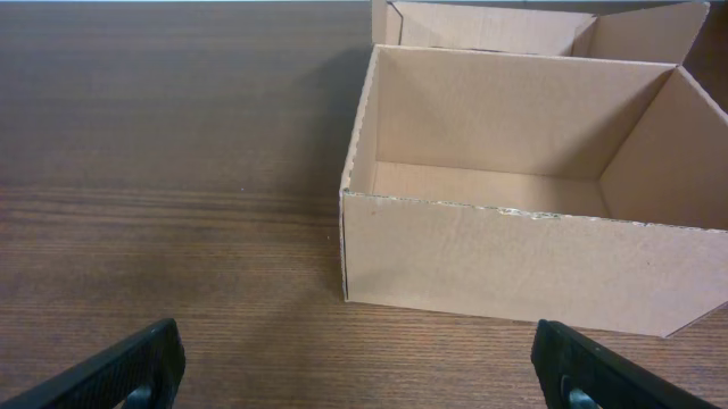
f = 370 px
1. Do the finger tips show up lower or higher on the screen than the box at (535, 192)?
lower
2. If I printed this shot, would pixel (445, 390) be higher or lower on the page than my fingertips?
lower
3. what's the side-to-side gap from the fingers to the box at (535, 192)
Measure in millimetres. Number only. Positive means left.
-138
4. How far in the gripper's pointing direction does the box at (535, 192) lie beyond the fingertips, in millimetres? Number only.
201
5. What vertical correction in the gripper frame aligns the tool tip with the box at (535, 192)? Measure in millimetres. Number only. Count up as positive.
-43
